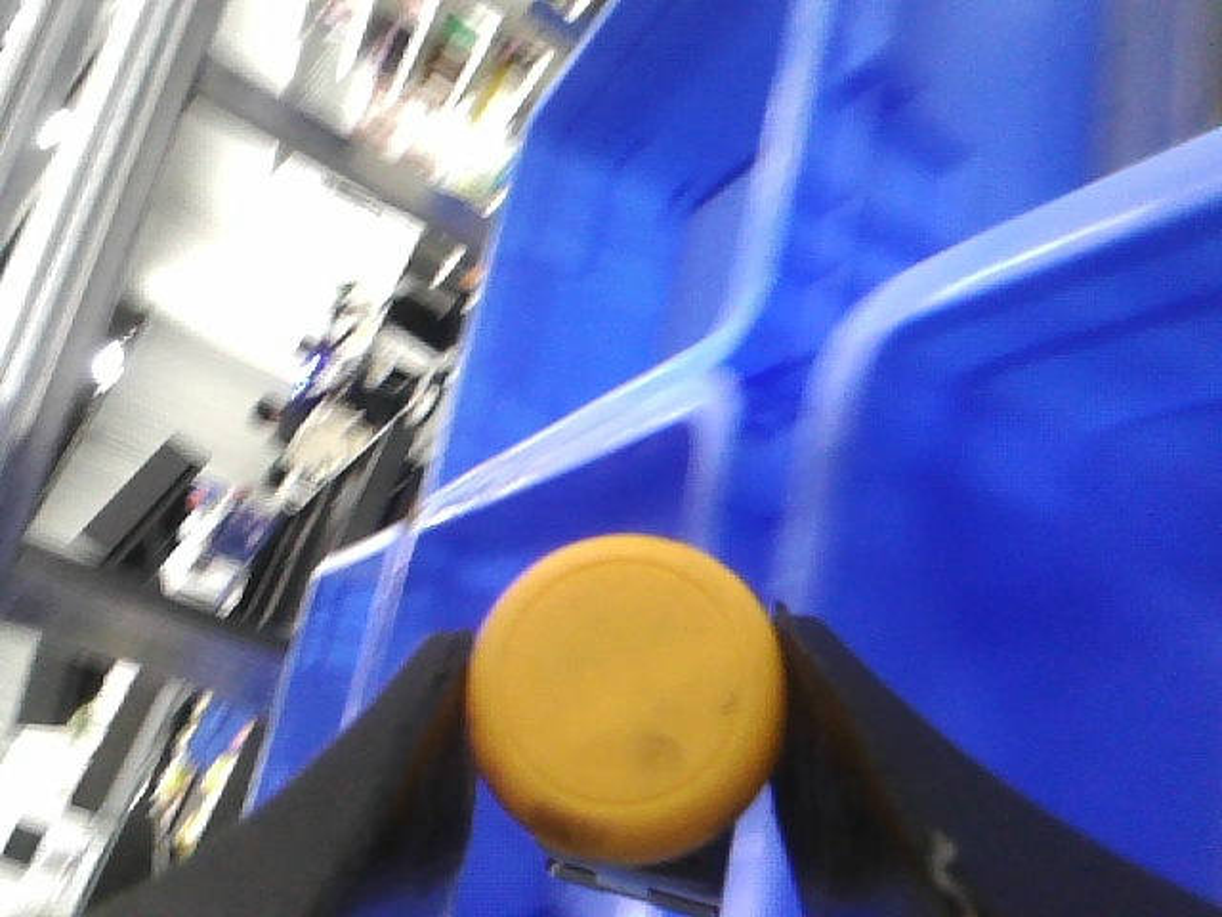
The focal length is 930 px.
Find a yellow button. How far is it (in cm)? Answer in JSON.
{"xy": [625, 686], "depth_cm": 9.6}
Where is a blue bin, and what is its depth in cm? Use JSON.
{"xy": [1003, 530], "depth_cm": 24.8}
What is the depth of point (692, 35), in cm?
57.8
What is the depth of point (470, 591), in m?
0.64
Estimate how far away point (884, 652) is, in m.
0.23
